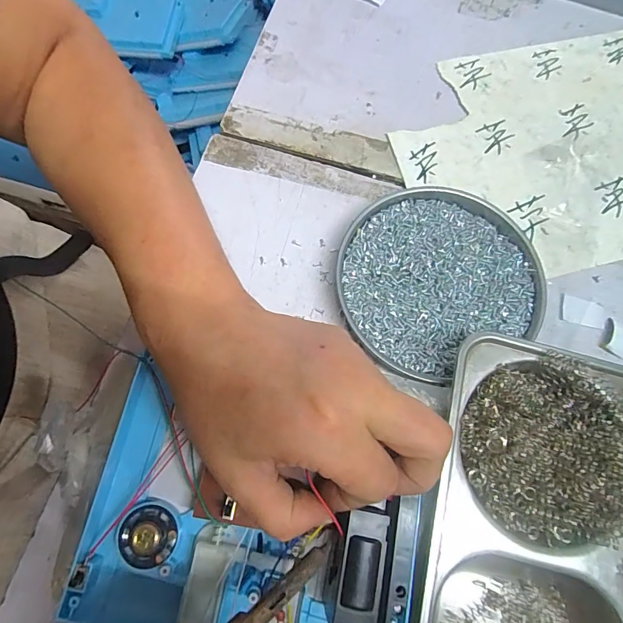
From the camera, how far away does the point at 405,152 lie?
32.6 cm

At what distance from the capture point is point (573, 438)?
230mm

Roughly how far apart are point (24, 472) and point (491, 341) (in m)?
0.34

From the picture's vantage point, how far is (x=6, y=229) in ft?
1.15

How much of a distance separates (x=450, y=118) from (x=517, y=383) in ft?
0.74

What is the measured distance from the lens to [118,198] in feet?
0.70

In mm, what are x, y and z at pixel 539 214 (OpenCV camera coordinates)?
(173, -74, 314)

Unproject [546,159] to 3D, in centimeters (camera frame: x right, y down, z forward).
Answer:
(18.7, -12.1, 32.8)

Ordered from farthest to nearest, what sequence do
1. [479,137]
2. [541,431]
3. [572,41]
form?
[572,41]
[479,137]
[541,431]

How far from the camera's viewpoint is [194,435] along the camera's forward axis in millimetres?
179

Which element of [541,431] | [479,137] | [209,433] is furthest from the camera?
[479,137]

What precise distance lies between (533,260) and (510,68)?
0.20 m

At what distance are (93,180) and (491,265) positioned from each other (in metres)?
0.26

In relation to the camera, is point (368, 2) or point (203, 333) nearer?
point (203, 333)

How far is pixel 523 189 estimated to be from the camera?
0.32 meters

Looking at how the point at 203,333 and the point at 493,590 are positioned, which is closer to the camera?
the point at 203,333

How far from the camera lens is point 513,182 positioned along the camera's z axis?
0.32 m

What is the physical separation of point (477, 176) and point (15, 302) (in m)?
0.38

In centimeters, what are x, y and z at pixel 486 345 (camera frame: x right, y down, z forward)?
(10.3, 2.0, 24.2)

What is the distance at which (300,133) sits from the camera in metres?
0.33

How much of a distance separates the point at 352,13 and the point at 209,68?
44.1cm

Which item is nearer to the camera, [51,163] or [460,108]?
[51,163]

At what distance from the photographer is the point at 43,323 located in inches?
13.61
